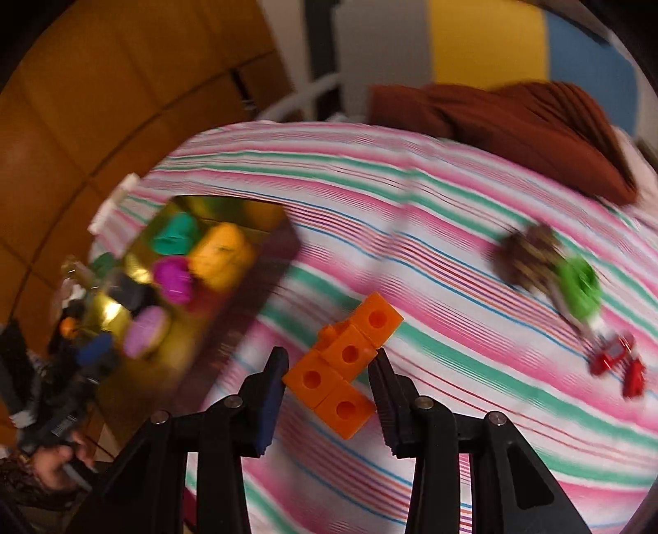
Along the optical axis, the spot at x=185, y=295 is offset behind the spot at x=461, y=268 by 2 in.
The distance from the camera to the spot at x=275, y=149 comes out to 16 in.
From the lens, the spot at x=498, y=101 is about 11 in away.
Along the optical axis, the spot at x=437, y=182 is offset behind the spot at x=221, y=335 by 3 in.
